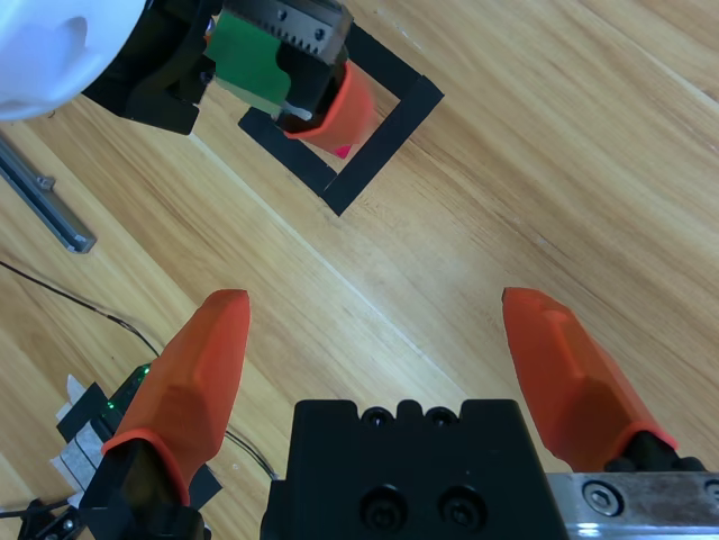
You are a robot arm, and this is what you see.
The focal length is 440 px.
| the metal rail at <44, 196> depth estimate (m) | 0.337 |
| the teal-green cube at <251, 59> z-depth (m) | 0.132 |
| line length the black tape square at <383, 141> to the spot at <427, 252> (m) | 0.078 |
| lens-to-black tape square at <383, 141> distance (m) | 0.287 |
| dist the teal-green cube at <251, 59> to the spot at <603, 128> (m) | 0.216 |
